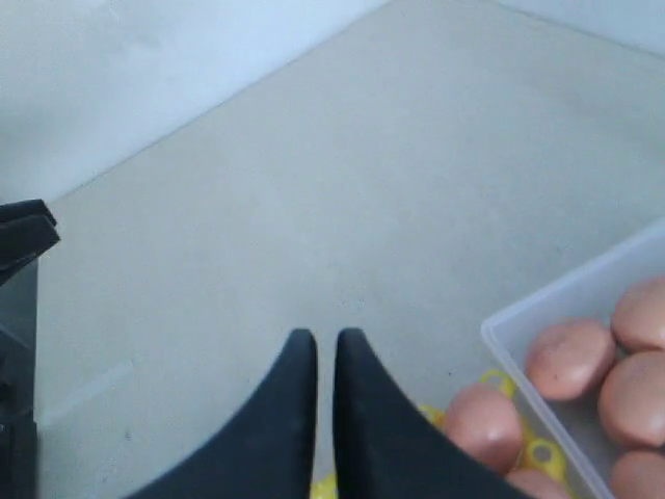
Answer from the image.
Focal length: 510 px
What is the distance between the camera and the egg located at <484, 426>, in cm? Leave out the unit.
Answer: 27.8
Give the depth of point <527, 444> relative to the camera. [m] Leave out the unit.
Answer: 0.286
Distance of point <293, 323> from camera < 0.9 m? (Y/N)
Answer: Y
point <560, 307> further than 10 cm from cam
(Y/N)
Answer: Y
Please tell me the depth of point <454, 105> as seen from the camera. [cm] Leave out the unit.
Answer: 59.7
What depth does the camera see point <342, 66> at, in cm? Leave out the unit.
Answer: 76.4
